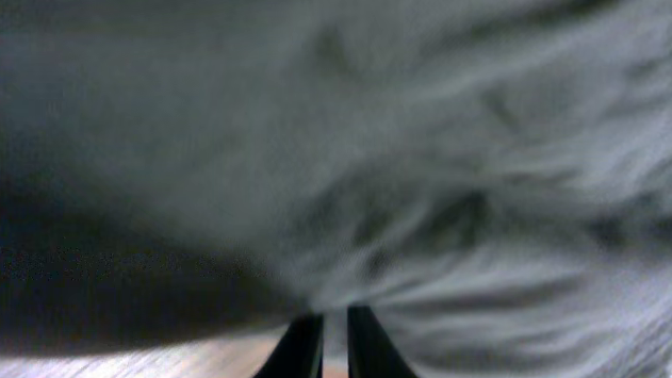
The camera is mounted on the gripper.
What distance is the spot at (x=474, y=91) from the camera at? It's about 90 millimetres away.
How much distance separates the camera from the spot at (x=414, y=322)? The camera is 117 millimetres from the spot at (x=414, y=322).
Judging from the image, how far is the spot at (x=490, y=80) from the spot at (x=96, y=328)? Around 112 millimetres, point to point.
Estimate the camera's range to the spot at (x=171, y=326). 83 millimetres, roughly.
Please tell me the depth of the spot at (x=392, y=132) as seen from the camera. The spot at (x=392, y=132) sits about 88 millimetres away.
